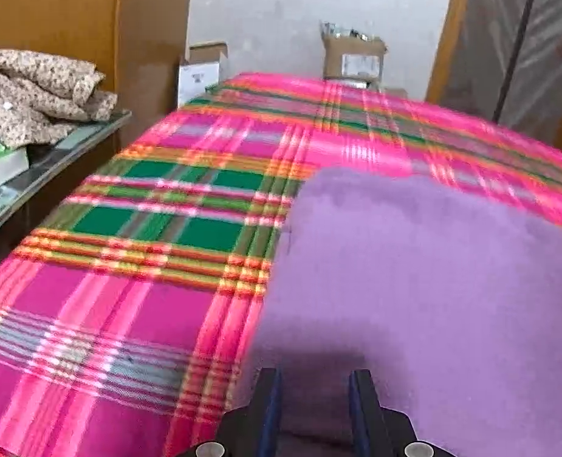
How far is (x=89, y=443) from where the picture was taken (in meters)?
0.115

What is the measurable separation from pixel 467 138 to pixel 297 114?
0.864 ft

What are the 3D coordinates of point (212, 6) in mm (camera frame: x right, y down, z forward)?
(-281, -862, 1256)

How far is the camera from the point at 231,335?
170 millimetres

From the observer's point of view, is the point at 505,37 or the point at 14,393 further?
the point at 505,37

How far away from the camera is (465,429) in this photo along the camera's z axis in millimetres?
110

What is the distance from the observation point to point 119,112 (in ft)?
2.714

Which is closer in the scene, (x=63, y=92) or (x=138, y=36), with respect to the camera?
(x=63, y=92)

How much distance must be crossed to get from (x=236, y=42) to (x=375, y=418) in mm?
1479

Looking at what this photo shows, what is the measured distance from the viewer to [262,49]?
4.373ft

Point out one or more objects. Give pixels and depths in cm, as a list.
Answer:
- side table (18, 206): 50.0 cm
- purple garment (443, 303): 15.4 cm
- pink plaid bed cover (91, 327): 16.3 cm

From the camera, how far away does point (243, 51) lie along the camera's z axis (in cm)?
134.6

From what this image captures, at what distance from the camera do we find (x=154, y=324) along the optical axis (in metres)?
0.170

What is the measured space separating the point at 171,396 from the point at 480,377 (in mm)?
127

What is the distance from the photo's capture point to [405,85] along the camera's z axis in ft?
4.381

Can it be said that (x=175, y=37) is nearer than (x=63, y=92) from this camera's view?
No

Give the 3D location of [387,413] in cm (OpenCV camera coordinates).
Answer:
(2.8, 4.8, 8.7)

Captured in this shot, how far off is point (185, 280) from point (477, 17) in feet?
5.870
